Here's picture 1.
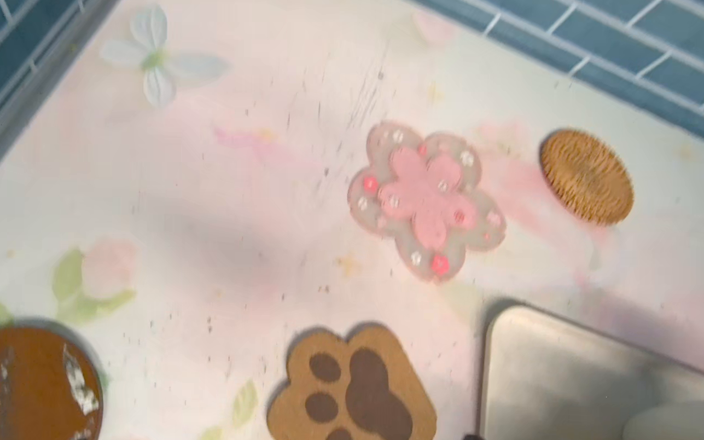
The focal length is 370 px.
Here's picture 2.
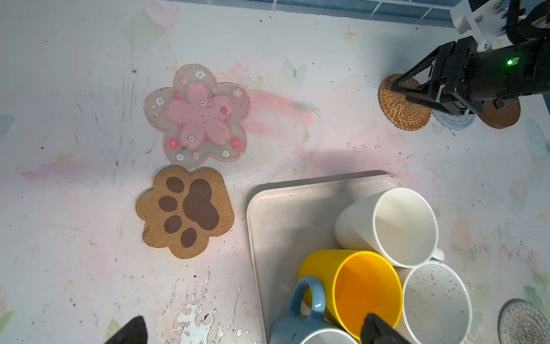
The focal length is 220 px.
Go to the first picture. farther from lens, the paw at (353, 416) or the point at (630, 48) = point at (630, 48)
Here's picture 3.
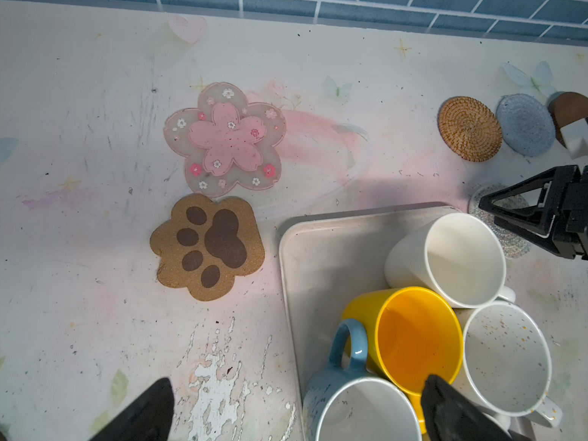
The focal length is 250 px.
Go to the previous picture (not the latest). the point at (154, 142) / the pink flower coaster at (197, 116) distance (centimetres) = 7.1
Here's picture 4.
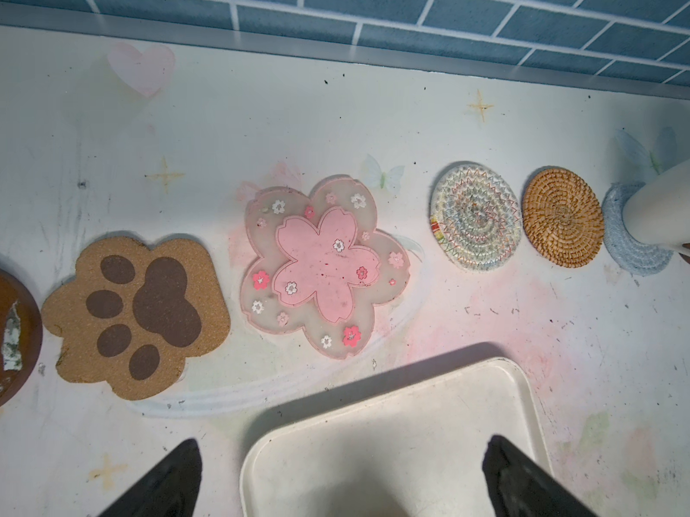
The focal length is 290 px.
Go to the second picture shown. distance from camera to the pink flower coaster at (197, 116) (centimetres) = 32.8
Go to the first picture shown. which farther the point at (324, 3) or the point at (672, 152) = point at (672, 152)
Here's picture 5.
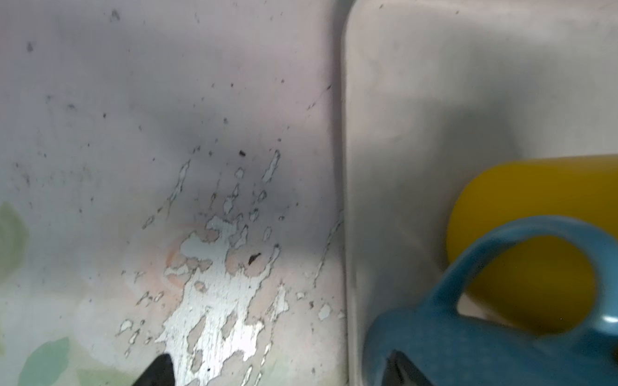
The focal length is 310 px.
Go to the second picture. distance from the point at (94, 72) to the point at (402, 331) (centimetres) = 49.2
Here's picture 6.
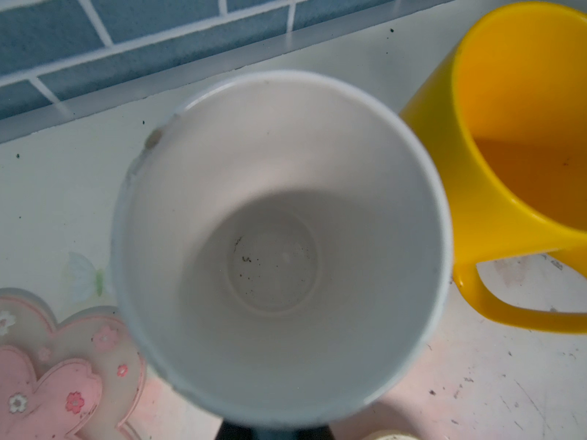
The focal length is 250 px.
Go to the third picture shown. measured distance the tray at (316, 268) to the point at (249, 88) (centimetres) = 25.1
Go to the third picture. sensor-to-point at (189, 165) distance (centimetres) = 32.3
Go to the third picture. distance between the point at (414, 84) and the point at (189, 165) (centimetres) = 36.9
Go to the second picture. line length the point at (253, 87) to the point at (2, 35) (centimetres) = 34.6
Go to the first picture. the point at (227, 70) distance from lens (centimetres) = 34.5
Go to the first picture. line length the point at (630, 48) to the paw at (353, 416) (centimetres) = 52.3
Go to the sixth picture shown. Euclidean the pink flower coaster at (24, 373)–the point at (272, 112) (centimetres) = 19.4
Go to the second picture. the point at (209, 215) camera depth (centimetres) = 29.4
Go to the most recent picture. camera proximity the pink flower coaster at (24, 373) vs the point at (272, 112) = point at (272, 112)
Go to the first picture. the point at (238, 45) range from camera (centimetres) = 36.1
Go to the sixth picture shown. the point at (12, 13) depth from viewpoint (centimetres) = 14.4
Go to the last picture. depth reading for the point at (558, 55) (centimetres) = 9.7
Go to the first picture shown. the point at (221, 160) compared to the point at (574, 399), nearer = point at (221, 160)
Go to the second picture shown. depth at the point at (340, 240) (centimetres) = 31.6
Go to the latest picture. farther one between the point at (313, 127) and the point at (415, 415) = point at (415, 415)
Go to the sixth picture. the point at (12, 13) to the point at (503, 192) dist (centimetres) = 26.3
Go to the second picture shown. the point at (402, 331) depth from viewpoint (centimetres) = 23.3
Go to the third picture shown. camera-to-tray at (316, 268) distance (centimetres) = 31.1
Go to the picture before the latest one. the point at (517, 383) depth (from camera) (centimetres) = 10.2
